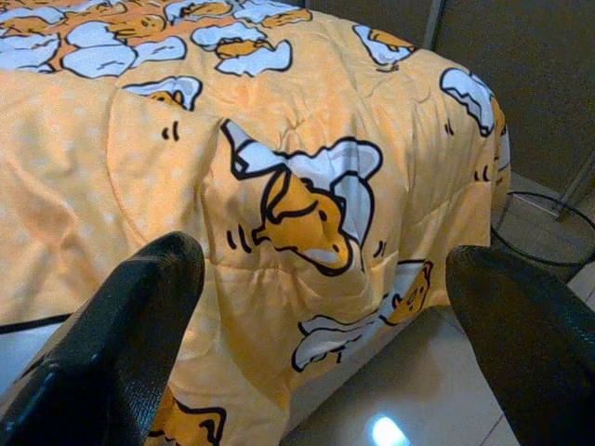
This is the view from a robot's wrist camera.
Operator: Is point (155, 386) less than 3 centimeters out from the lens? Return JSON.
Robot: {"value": false}
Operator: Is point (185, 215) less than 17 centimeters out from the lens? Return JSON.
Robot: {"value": false}
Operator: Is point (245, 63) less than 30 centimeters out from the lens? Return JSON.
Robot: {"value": false}
